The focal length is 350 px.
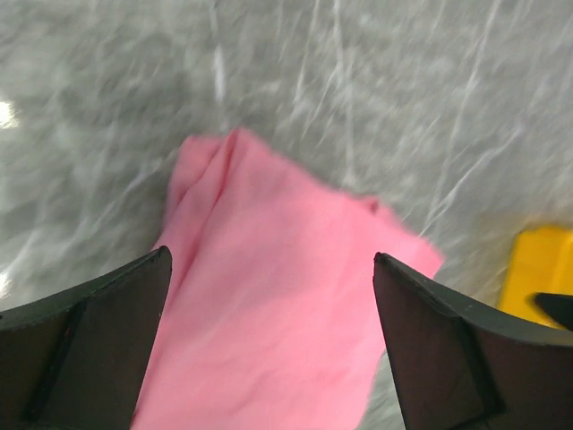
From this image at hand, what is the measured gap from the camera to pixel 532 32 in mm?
395

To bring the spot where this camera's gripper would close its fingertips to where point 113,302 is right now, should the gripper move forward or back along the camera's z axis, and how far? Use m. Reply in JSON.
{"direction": "back", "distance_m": 0.049}

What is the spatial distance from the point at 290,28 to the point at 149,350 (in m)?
0.215

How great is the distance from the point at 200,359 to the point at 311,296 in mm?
92

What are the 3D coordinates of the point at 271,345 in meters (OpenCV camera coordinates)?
(-0.010, 0.094, 0.257)

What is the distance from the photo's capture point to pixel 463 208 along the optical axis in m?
0.400

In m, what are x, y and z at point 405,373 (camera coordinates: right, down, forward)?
(0.038, 0.049, 0.110)

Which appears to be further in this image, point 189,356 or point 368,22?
point 368,22

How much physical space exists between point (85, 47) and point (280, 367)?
0.787ft

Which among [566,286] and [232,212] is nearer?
[232,212]

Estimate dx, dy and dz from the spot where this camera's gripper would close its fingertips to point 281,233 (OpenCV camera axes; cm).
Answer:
(0.3, -0.7, 9.2)

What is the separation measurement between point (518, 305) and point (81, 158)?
544 millimetres

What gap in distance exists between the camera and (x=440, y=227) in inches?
15.08

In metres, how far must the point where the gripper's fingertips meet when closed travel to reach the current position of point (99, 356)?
0.074

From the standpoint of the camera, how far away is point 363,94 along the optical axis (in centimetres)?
28.4

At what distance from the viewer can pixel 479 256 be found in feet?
1.460

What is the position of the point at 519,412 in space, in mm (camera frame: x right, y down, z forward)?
(41, 34, 60)

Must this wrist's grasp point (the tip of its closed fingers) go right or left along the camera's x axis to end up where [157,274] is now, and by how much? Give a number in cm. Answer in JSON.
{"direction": "left", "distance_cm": 4.3}

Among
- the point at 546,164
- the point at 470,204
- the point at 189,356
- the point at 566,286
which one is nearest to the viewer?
the point at 189,356

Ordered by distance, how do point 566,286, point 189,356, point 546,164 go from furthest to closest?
point 546,164
point 566,286
point 189,356

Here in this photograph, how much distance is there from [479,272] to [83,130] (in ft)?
1.528

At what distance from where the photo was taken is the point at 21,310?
84 mm

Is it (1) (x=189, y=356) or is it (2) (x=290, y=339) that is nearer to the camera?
(1) (x=189, y=356)

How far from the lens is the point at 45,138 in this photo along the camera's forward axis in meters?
0.178

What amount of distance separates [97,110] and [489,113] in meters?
0.387

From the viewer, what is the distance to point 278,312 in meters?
0.255

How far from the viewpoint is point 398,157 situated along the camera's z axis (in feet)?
1.057
